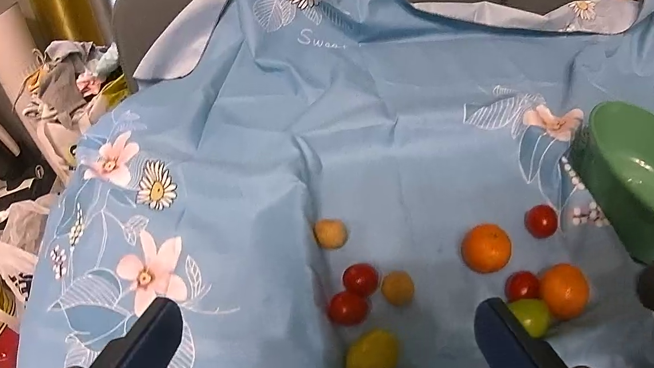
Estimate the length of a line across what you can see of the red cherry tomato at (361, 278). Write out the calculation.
Actual size: about 2.8 cm
Edge pixels: (345, 271), (377, 286)
Apparent size = sqrt((377 - 345)^2 + (286 - 271)^2) = 35 px
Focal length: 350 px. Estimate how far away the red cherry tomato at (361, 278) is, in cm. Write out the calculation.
Distance from the camera = focal length * actual size / apparent size = 350 * 2.8 / 35 = 28.0 cm
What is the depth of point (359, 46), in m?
0.564
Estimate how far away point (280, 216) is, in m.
0.309
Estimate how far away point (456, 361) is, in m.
0.229
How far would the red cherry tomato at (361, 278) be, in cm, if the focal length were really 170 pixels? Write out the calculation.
Distance from the camera = focal length * actual size / apparent size = 170 * 2.8 / 35 = 13.6 cm
